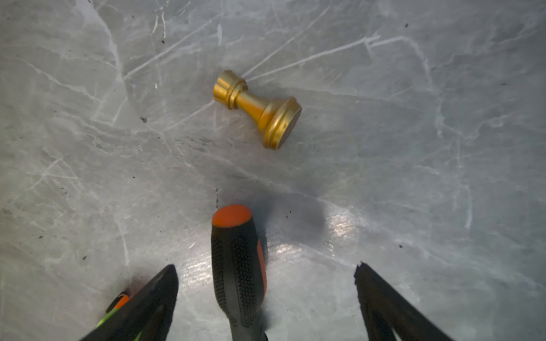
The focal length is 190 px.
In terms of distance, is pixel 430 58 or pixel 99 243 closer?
pixel 430 58

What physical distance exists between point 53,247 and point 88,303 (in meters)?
0.045

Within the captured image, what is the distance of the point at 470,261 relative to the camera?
4.95 inches

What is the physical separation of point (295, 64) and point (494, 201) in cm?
14.9

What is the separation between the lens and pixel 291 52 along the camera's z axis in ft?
0.375

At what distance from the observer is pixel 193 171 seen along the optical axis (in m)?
0.125

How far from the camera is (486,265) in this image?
126 mm

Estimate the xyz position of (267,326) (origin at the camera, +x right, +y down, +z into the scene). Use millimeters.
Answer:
(0, 108, 137)

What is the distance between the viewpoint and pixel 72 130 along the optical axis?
125 millimetres

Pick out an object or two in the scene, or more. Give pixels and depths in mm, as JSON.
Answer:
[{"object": "screwdriver", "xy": [237, 265], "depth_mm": 102}]

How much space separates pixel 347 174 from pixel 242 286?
0.286 feet

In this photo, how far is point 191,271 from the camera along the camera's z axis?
0.134 m

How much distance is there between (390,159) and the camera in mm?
120

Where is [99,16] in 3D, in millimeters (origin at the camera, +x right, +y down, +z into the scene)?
(-102, -85, 116)

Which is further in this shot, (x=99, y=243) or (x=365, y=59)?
(x=99, y=243)

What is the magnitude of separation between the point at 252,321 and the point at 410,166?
0.425 feet

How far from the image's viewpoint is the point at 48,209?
0.132 metres
